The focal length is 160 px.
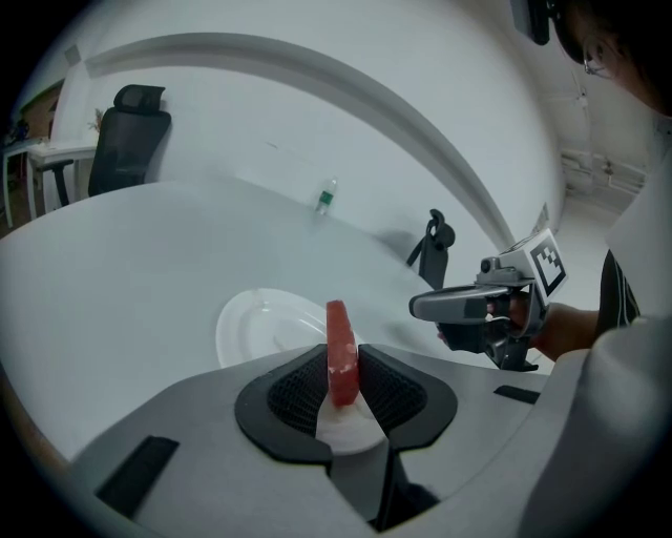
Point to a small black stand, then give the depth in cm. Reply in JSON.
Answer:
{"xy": [433, 248], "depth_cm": 73.3}

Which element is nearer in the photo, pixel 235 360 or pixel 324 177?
pixel 235 360

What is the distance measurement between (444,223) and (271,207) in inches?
30.63

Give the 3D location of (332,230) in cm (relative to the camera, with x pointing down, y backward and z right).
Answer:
(-14.9, -59.9, -2.7)

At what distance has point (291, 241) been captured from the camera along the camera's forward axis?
33.8 cm

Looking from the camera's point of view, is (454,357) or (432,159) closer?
(454,357)

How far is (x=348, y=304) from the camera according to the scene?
0.781 feet

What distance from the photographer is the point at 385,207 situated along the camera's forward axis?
930mm

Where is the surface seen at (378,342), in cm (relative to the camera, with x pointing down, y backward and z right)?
(9.6, -19.6, 5.2)

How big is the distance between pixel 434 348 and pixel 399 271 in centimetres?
35.7

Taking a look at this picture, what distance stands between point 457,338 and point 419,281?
49.4cm

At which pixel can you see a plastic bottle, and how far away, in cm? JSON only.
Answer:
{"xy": [324, 198], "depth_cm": 80.4}

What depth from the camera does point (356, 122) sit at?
0.67 m

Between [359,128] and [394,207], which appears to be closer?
[359,128]

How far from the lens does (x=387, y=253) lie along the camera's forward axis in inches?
29.08

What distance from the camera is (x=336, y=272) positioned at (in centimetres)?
31.1

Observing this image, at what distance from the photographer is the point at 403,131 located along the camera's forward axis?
716 millimetres

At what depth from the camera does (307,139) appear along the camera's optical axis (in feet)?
2.25

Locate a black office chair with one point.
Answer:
(128, 146)

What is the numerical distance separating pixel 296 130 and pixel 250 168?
316mm

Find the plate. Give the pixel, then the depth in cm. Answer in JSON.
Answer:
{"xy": [260, 327], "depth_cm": 13.3}
